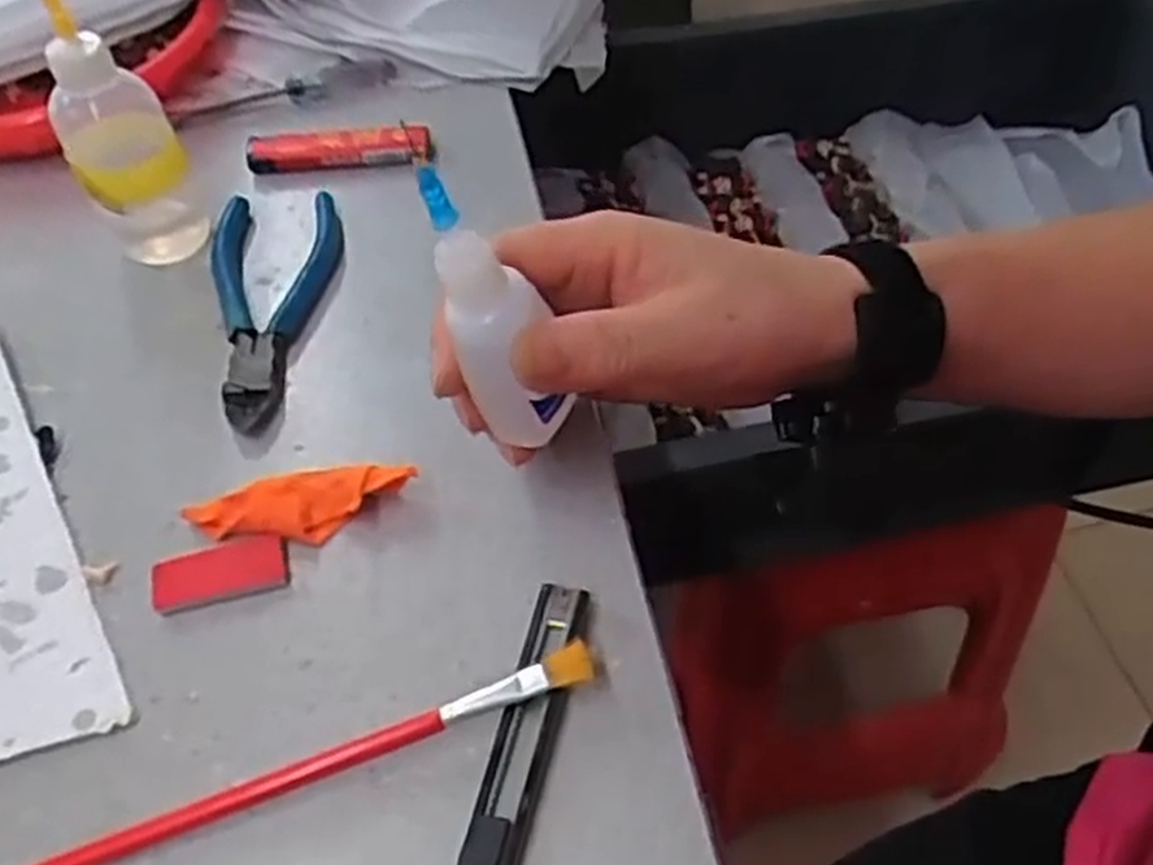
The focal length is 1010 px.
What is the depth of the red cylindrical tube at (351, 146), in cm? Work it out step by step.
Edge pixels: (246, 157), (432, 142)
Physical span parallel to the image plane ≈ 8.4 cm
Span in the image = sqrt((432 - 246)^2 + (157 - 142)^2) = 187 px
Distance = focal length * physical span / span in the image = 1010 * 8.4 / 187 = 45.4 cm
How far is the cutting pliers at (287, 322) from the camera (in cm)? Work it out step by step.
Edge pixels: (242, 195), (251, 437)
Physical span parallel to the image plane ≈ 9.5 cm
Span in the image = sqrt((251 - 242)^2 + (437 - 195)^2) = 242 px
Distance = focal length * physical span / span in the image = 1010 * 9.5 / 242 = 39.6 cm
